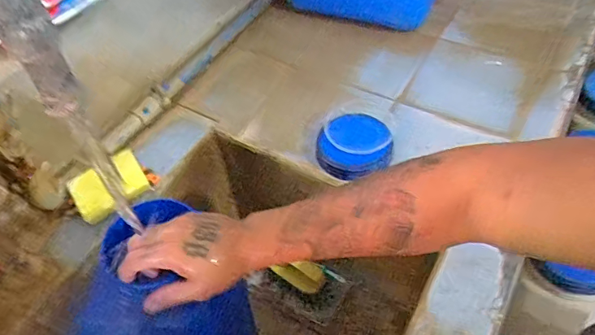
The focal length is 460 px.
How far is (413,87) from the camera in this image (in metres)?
0.873

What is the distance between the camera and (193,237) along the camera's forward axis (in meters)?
0.464

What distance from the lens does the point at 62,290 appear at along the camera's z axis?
64.8 centimetres

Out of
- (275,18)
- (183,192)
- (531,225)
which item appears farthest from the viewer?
(275,18)

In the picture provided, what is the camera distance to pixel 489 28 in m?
0.887

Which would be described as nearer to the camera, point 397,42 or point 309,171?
point 309,171

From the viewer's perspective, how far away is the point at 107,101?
0.754 metres

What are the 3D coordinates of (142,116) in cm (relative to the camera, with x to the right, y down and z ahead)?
(-26.6, -8.7, 79.5)

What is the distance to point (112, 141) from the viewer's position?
781 mm

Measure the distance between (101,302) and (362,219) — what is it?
18.67 inches

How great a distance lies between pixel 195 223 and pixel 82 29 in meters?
0.383

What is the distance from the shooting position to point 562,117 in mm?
755

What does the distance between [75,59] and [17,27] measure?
45.4 cm

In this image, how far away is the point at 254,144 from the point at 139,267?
0.341 meters

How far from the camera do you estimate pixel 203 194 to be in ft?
2.713

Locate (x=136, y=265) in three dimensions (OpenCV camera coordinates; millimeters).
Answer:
(-163, 99, 466)

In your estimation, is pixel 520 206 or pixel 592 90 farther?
pixel 592 90

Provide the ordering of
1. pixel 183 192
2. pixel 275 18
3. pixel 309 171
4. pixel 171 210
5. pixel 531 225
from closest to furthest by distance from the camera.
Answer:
pixel 531 225 < pixel 171 210 < pixel 309 171 < pixel 183 192 < pixel 275 18

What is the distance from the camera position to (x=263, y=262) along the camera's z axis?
469 millimetres

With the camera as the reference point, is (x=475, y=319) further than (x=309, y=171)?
No

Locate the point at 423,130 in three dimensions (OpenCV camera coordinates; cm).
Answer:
(20.2, -5.9, 73.8)

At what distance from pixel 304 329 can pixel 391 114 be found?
0.412m

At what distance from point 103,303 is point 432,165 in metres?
0.550
